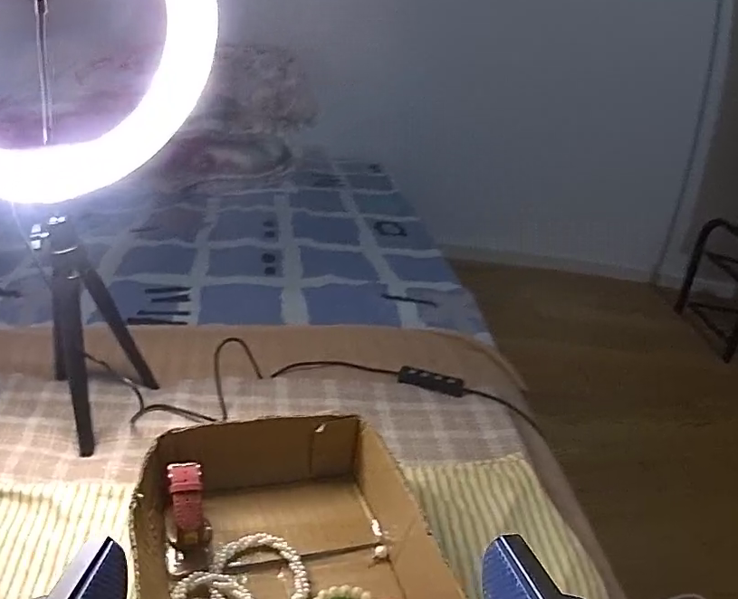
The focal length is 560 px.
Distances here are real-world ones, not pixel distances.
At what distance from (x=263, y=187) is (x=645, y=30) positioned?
4.588 feet

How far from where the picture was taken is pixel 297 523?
38.0 cm

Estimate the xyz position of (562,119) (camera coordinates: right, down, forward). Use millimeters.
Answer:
(637, -602, 1693)

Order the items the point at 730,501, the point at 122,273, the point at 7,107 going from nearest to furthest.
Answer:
1. the point at 7,107
2. the point at 122,273
3. the point at 730,501

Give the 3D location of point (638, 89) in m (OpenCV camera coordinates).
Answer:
(0.924, -0.745, 1.656)

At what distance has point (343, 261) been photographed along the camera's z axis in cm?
90.8

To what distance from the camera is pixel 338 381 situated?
56.2 centimetres

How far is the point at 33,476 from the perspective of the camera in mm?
382

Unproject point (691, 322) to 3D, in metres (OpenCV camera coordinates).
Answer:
(1.122, 0.034, 1.710)

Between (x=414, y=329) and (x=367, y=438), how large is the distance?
29.6 centimetres

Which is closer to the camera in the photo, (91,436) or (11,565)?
(11,565)

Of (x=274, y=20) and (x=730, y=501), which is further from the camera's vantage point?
(x=274, y=20)

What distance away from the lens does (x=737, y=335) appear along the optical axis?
145.8 cm

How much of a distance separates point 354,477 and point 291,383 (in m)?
0.151

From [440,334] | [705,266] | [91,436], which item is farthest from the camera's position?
[705,266]

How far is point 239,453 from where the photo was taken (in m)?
0.395

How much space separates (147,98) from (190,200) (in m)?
0.781

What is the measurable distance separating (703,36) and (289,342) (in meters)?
1.895

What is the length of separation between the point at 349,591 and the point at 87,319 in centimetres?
50.8

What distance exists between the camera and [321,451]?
417mm

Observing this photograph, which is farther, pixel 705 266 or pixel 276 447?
pixel 705 266

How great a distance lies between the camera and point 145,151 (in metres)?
0.385

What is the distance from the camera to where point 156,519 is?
34.5 cm
